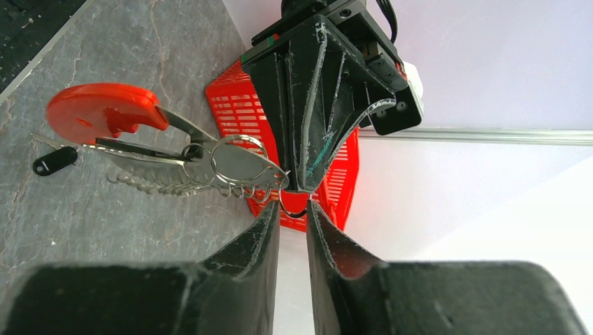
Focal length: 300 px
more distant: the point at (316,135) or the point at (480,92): the point at (480,92)
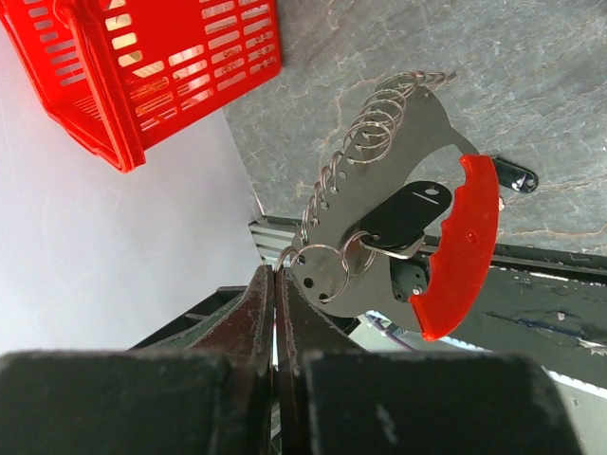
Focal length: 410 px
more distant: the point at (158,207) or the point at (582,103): the point at (158,207)
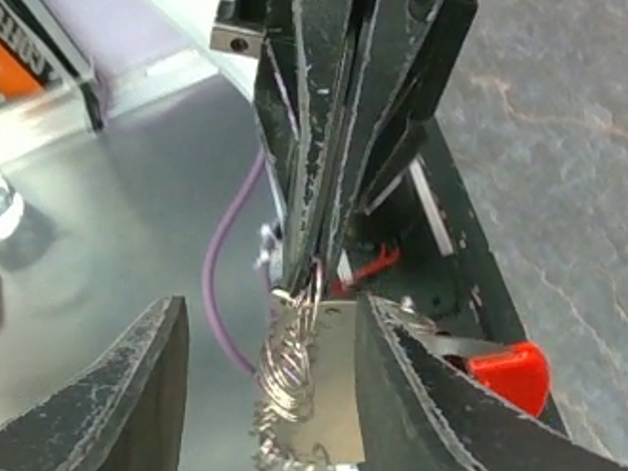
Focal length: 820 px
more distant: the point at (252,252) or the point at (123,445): the point at (252,252)
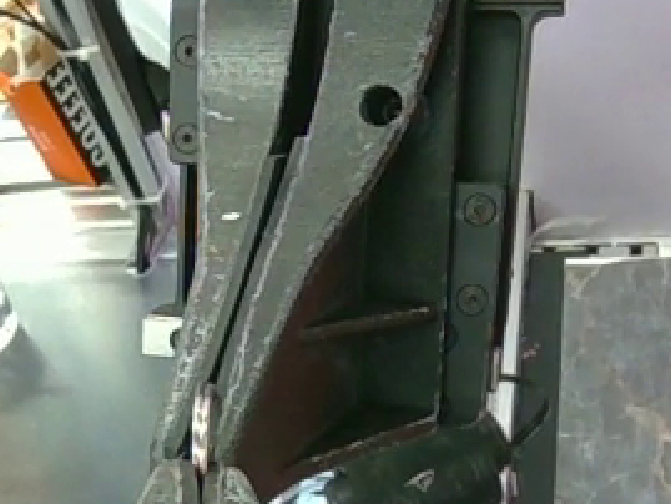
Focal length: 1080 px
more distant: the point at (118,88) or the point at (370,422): the point at (118,88)
